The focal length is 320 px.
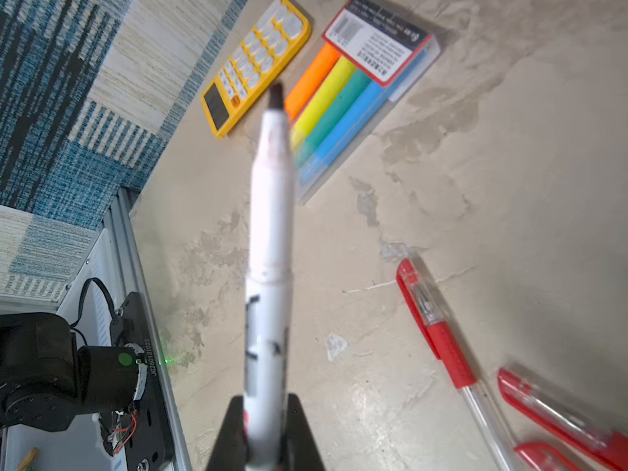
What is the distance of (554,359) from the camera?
0.523 feet

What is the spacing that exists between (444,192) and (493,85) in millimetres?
63

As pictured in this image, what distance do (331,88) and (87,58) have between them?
0.37m

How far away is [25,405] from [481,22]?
42.2 centimetres

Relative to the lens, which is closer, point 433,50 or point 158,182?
point 433,50

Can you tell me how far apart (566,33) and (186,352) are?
1.156 feet

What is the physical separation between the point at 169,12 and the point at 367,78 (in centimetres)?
34.9

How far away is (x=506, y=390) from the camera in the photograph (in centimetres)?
16.0

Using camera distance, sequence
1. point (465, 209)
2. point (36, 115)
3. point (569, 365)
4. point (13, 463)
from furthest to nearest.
point (13, 463), point (36, 115), point (465, 209), point (569, 365)

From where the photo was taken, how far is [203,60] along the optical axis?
1.561ft

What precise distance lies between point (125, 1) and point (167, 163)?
0.20 meters

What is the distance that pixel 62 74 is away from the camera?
38.5cm

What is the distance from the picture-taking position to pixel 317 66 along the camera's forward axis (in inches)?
10.63

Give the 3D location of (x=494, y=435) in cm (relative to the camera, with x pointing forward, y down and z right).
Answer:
(16.3, 8.7, 8.2)

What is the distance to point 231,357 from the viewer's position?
269 mm

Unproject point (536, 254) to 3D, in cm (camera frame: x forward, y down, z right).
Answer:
(17.2, 0.8, 10.4)

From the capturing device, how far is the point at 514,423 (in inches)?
6.32

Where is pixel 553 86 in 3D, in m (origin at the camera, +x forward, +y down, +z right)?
(0.186, -0.071, 0.120)

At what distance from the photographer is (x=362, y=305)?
215 millimetres

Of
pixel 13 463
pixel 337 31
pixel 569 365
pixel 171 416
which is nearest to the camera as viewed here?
pixel 569 365

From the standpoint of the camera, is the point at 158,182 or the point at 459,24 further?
the point at 158,182

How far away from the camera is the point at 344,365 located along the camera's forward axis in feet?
0.69

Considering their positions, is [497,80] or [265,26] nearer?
[497,80]
